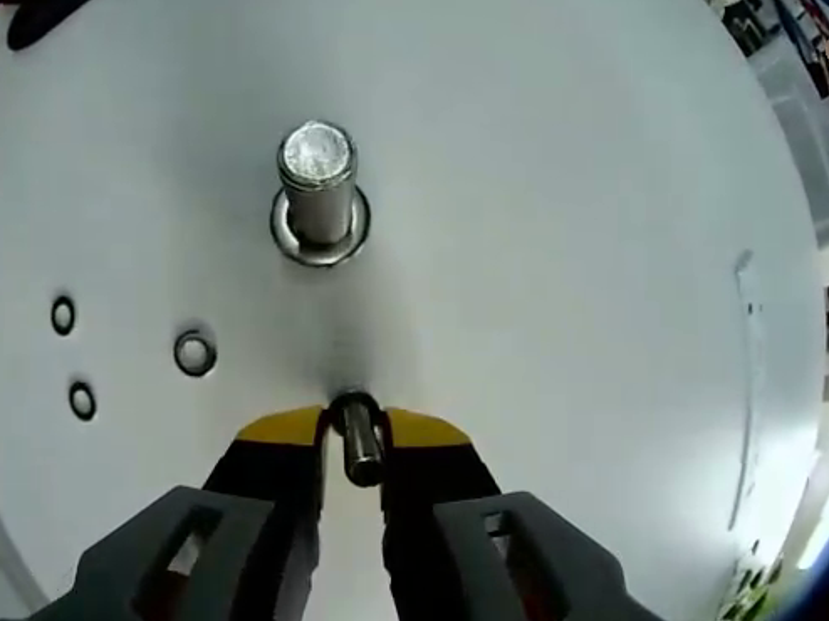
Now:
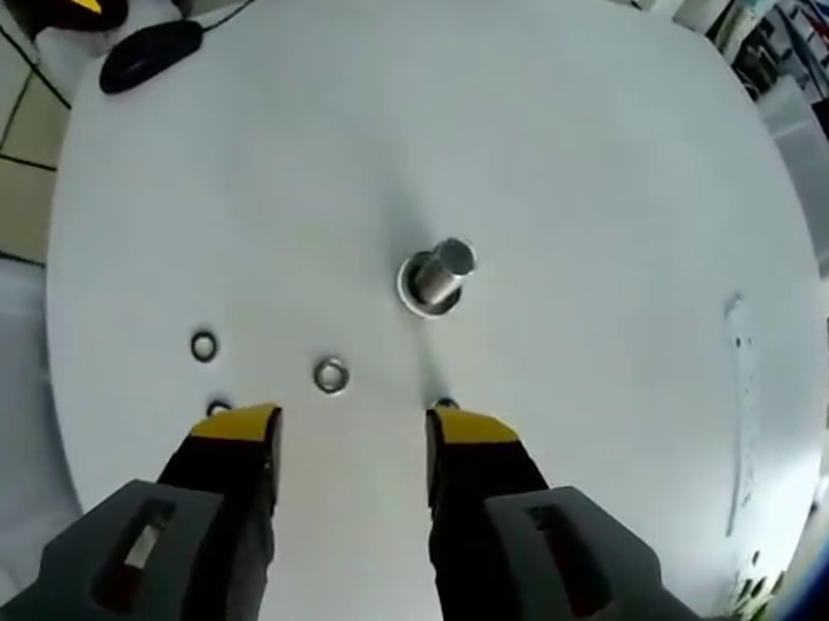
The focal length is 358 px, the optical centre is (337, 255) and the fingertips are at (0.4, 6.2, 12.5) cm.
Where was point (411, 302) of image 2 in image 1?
[297, 249]
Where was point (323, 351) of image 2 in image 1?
[186, 321]
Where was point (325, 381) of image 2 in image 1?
[186, 360]
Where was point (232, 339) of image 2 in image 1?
[90, 306]
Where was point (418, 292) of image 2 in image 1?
[300, 231]
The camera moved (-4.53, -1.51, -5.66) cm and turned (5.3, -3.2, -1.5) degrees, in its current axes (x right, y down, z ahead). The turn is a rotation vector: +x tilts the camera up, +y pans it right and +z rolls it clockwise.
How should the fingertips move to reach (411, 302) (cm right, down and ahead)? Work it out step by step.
Match in image 1: (297, 249)
Lens distortion: small
Corrected for the turn = (297, 249) rotated by (-5.3, 3.2, 1.5) degrees = (317, 281)
Parallax in x = 317 − 411 = -94 px
Pixels from centre = 317 − 337 = -20 px
Depth = (focal length × move right − pixels from centre × move ahead) / parallax = (358 × (-4.53) − (-20) × (-5.66)) / (-94) = (-1621.74 − 113.2) / (-94) = -1734.94 / (-94) = 18.5 cm
Right of the camera = (x − centre x) × depth / focal length = (411 − 337) × 18.5 / 358 = 3.8 cm
Down from the camera = (y − centre y) × depth / focal length = (302 − 255) × 18.5 / 358 = 2.4 cm
From the fingertips = (right, down, depth) − fingertips = (3.8, 2.4, 18.5) − (0.4, 6.2, 12.5) = (3.4, -3.8, 6.0) cm
Would closing now pinch that exact spot? no
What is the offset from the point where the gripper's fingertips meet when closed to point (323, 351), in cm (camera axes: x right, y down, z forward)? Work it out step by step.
Match in image 1: (186, 321)
Lens distortion: small
Corrected for the turn = (186, 321) rotated by (-5.3, 3.2, 1.5) degrees = (204, 350)
Parallax in x = 204 − 323 = -119 px
Pixels from centre = 204 − 337 = -133 px
Depth = (focal length × move right − pixels from centre × move ahead) / parallax = (358 × (-4.53) − (-133) × (-5.66)) / (-119) = (-1621.74 − 752.78) / (-119) = -2374.52 / (-119) = 20.0 cm
Right of the camera ≈ -0.8 cm
Down from the camera ≈ 5.5 cm
From the fingertips = (right, down, depth) − fingertips = (-0.8, 5.5, 20.0) − (0.4, 6.2, 12.5) = (-1.2, -0.7, 7.5) cm
Would closing now pinch that exact spot? no
